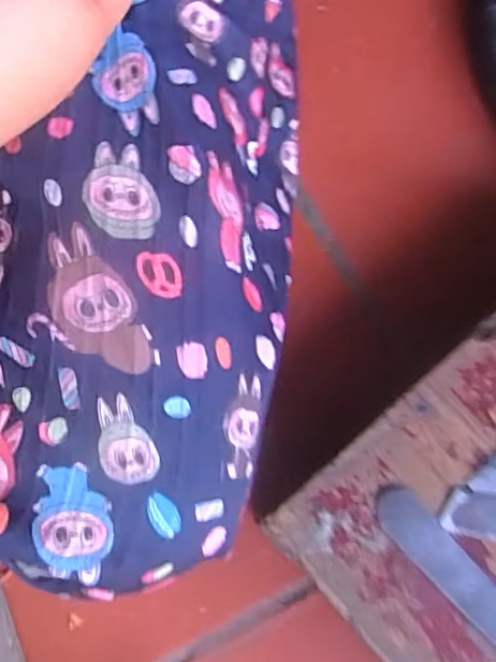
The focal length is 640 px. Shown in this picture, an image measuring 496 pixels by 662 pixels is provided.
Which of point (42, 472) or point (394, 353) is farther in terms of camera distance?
point (394, 353)

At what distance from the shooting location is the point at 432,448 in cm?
34.7

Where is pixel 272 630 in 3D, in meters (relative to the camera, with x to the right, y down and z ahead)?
(0.013, 0.183, 0.384)

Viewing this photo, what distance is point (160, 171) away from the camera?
297 millimetres

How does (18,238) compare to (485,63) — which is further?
(485,63)

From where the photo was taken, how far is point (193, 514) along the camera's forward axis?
0.898ft

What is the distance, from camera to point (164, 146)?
0.979ft

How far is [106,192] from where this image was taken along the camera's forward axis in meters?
0.29

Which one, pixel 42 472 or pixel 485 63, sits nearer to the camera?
pixel 42 472

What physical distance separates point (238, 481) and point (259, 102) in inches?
8.70

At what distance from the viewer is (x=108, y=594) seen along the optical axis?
28.3 cm

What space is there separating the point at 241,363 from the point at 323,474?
0.275 feet

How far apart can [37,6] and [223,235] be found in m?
0.12

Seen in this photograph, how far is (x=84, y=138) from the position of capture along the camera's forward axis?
298 mm

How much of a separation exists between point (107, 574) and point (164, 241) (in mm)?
149

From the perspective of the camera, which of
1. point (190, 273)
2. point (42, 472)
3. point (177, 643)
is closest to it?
point (42, 472)

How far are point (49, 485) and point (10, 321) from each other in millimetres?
74

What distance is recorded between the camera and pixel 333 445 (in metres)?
0.39

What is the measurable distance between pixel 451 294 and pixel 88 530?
10.85 inches

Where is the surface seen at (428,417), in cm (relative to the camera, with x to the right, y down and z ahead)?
(9.4, 4.7, 35.0)

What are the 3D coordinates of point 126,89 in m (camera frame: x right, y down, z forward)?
(-0.060, -0.114, 0.304)

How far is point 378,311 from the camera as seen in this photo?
0.42 meters

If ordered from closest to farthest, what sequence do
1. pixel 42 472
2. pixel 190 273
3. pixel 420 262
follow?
pixel 42 472, pixel 190 273, pixel 420 262
